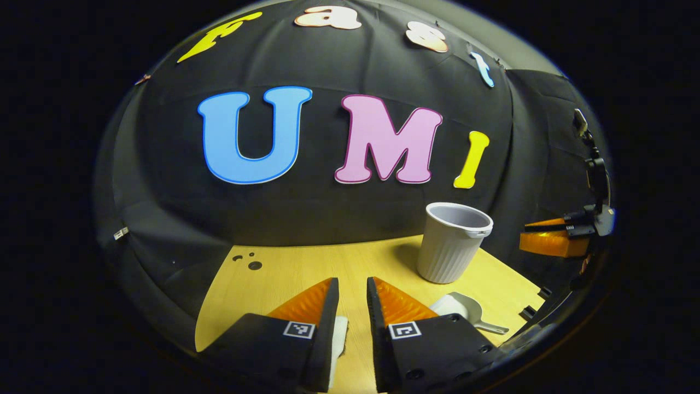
- the surface at <327, 93> depth value: 36.1 centimetres
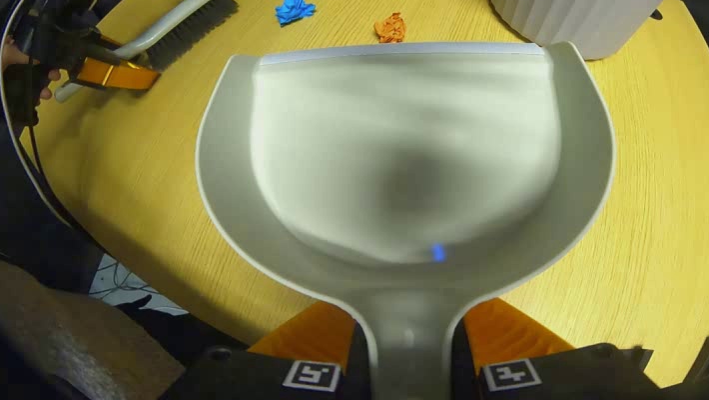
- the blue paper wad at pixel <293, 7> depth value: 29.9 centimetres
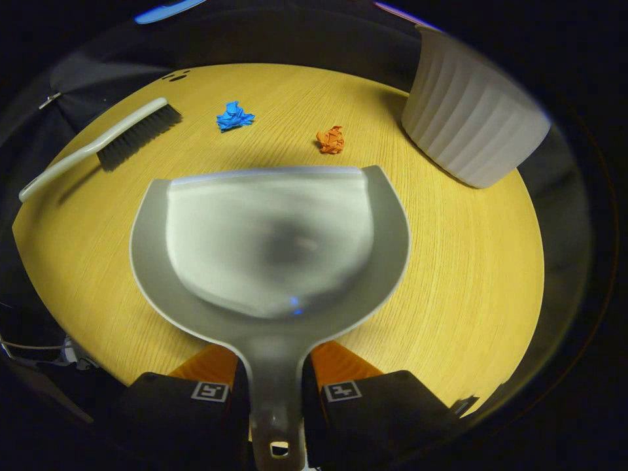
- the surface at <394, 320> depth value: 15.3 centimetres
